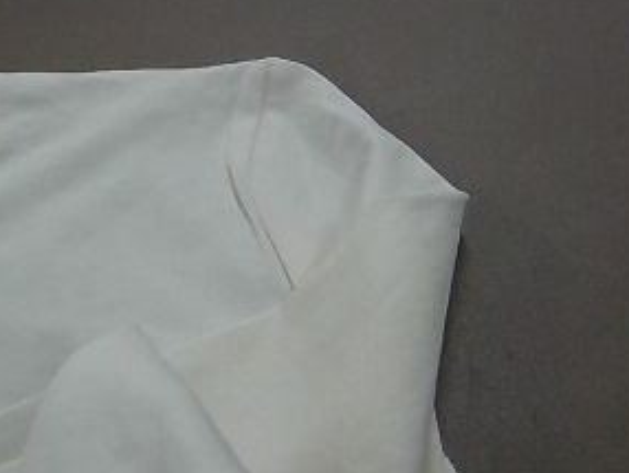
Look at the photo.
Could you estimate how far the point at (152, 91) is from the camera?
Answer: 39.2 cm
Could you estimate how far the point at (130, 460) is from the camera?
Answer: 22.3 cm
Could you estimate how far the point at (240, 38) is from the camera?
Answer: 40.8 cm
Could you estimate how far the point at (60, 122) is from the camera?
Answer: 38.5 cm
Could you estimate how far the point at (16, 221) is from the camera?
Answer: 36.0 cm
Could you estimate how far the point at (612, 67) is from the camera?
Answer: 39.1 cm
